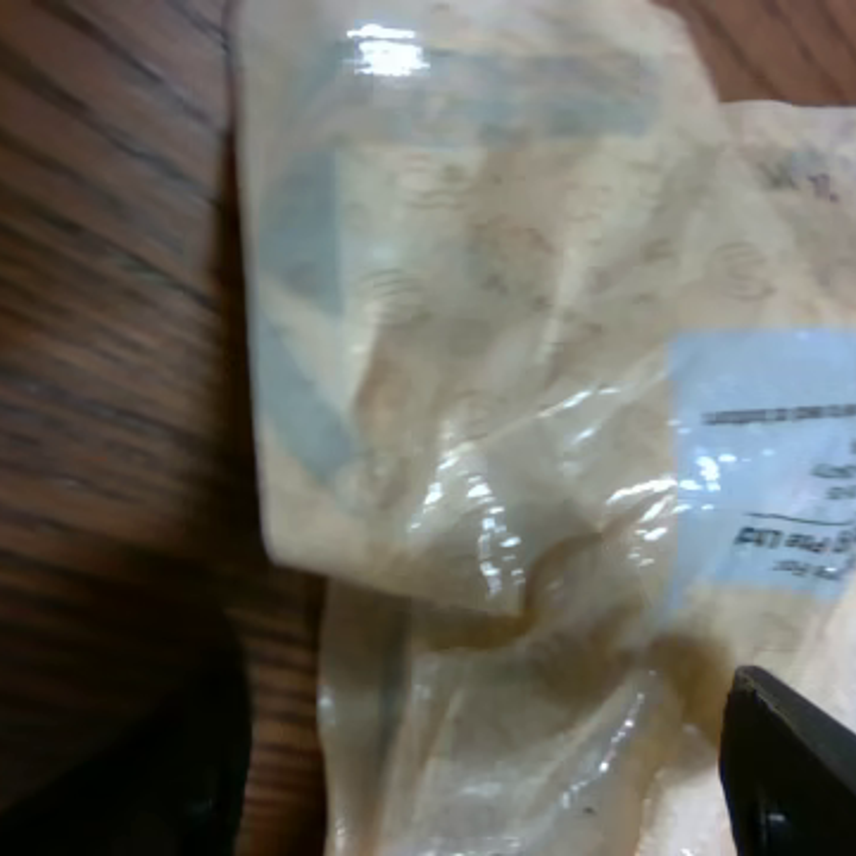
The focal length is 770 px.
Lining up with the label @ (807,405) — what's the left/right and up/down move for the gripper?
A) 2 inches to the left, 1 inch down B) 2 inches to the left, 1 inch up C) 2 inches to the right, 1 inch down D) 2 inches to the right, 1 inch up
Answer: D) 2 inches to the right, 1 inch up
